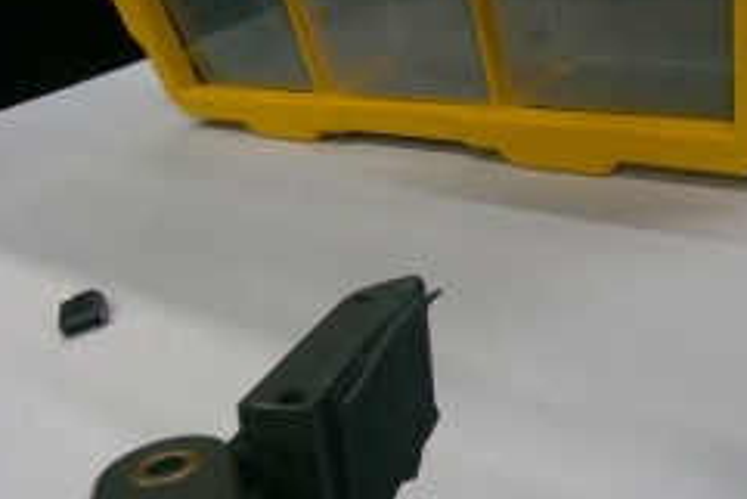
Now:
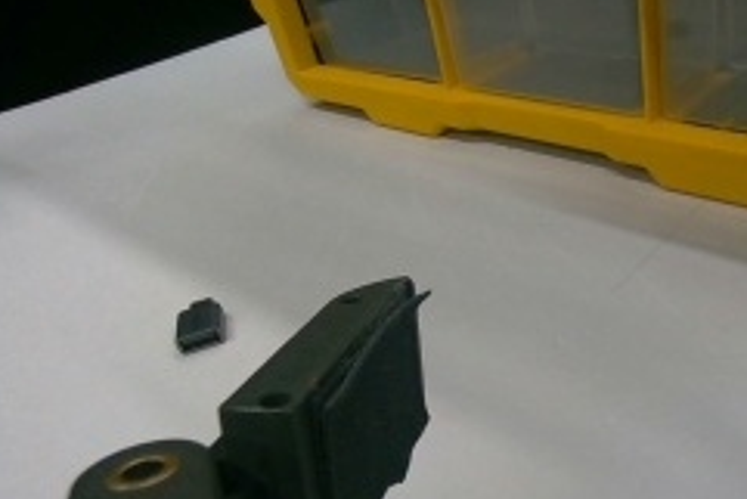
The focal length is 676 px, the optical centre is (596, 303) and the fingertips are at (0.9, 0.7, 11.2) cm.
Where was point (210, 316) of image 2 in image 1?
[91, 303]
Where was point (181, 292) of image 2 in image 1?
[65, 288]
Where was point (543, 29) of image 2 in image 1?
[412, 40]
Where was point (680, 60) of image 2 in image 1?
[527, 57]
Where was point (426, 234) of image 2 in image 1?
[300, 221]
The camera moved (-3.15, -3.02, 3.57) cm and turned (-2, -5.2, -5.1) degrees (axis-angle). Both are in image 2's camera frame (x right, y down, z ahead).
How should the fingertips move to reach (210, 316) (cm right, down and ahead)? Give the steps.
In image 1: (91, 303)
Lens distortion: small
Corrected for the turn = (91, 303) rotated by (2, 5.2, 5.1) degrees = (183, 240)
Disparity in y = 240 - 316 = -76 px
Pixels from centre = 240 - 303 = -63 px
Depth = (focal length * move down - pixels from centre * move ahead) / disparity = (676 * (-3.02) - (-63) * 3.57) / (-76) = (-2041.52 - (-224.91)) / (-76) = -1816.61 / (-76) = 23.9 cm
Right of the camera ≈ -13.8 cm
Down from the camera ≈ 0.5 cm
From the fingertips = (right, down, depth) - fingertips = (-13.8, 0.5, 23.9) - (0.9, 0.7, 11.2) = (-14.7, -0.2, 12.7) cm
If I closed now, would that point be between the fingertips? no
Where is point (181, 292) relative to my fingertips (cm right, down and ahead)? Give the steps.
In image 1: (65, 288)
Lens distortion: small
Corrected for the turn = (65, 288) rotated by (2, 5.2, 5.1) degrees = (161, 224)
Disparity in y = 224 - 292 = -68 px
Pixels from centre = 224 - 303 = -79 px
Depth = (focal length * move down - pixels from centre * move ahead) / disparity = (676 * (-3.02) - (-79) * 3.57) / (-68) = (-2041.52 - (-282.03)) / (-68) = -1759.49 / (-68) = 25.9 cm
Right of the camera ≈ -16.1 cm
Down from the camera ≈ -0.4 cm
From the fingertips = (right, down, depth) - fingertips = (-16.1, -0.4, 25.9) - (0.9, 0.7, 11.2) = (-17.0, -1.1, 14.7) cm
If I closed now, would that point be between the fingertips? no
